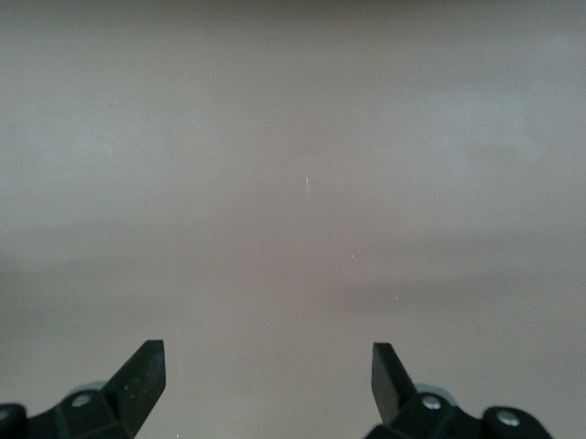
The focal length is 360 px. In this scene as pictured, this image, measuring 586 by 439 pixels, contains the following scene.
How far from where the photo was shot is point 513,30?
527 mm

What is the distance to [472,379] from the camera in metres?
0.591

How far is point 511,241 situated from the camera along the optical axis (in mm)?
566

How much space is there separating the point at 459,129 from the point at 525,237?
0.677 ft

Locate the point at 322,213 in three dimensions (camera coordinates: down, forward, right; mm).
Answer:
(-11, 548, 42)

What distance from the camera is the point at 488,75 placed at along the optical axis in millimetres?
533

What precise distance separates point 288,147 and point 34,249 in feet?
1.368

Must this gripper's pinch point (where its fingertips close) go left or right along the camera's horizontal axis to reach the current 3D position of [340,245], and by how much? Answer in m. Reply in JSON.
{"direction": "right", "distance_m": 0.081}

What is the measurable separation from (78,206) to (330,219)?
15.10 inches

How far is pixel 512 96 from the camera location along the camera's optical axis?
1.766 feet

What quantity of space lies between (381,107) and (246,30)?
0.745ft

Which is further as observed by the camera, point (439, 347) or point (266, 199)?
point (439, 347)

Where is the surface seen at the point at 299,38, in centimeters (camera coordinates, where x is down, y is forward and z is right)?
(-26.7, 51.6, 0.7)

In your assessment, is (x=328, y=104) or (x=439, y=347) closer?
(x=328, y=104)

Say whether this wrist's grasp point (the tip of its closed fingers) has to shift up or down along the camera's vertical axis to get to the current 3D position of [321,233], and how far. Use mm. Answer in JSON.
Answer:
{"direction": "up", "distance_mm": 40}

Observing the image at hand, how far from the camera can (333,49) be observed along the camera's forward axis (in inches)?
20.46

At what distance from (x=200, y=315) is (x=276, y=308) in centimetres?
12.2

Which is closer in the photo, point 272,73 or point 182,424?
point 272,73

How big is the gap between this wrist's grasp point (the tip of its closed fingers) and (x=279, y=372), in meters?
0.453

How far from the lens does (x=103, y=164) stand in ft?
1.722

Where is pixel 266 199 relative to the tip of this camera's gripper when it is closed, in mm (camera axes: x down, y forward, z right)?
(-92, 378, -32)

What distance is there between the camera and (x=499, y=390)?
1.951 ft

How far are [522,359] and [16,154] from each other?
86.3cm

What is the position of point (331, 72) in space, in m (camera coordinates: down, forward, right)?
(-0.220, 0.523, 0.054)

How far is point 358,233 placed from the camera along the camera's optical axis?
55.4 cm
